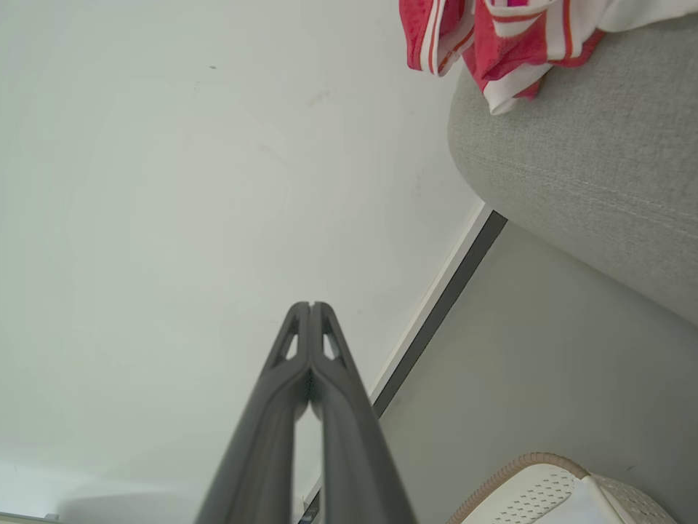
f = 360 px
pixel (284, 154) distance to camera ... 60 cm
camera range to pixel (36, 41) ... 46 cm
pixel (356, 236) vs pixel (503, 58) closest ... pixel (503, 58)
depth difference (pixel (62, 191) farther than pixel (440, 60)) ... 28 cm
